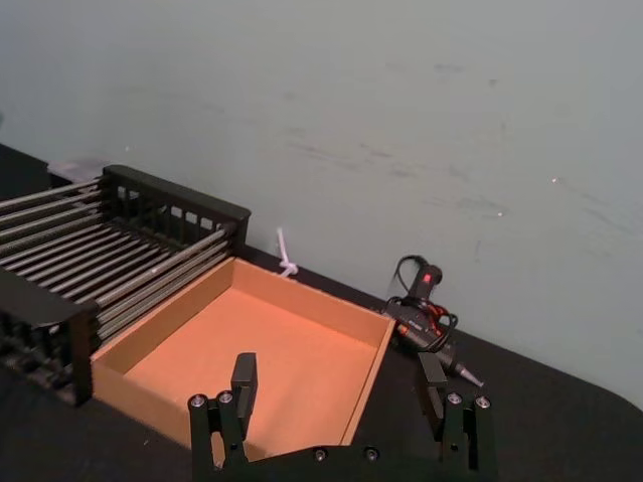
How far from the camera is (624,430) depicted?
0.39 meters

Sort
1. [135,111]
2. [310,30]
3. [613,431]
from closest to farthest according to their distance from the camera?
[613,431] < [310,30] < [135,111]

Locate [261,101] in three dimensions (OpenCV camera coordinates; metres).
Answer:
(-0.078, -0.181, 0.513)

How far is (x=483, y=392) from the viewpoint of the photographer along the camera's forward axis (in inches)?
15.62

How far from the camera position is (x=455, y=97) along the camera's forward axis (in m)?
0.42

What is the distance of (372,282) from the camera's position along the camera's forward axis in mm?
533

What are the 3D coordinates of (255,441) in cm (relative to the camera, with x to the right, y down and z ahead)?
(-5.1, 15.4, 30.1)

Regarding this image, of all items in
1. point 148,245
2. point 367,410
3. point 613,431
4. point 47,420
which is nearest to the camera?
point 47,420

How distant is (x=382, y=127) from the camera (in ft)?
1.51

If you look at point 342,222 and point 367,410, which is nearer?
point 367,410

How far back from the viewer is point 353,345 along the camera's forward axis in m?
0.42

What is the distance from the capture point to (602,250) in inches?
16.08

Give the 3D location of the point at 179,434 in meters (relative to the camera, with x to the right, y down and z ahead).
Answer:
(-0.104, 0.141, 0.286)

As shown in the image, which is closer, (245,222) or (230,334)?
(230,334)

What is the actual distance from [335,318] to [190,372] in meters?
0.16

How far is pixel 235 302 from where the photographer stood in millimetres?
454

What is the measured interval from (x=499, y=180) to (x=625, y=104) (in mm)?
125

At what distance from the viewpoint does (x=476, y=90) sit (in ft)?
1.34

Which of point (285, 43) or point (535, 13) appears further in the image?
point (285, 43)

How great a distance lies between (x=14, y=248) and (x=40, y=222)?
0.04 meters

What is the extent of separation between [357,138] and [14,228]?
390mm

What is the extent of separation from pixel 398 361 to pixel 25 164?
28.15 inches

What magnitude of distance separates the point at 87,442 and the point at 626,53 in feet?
1.77
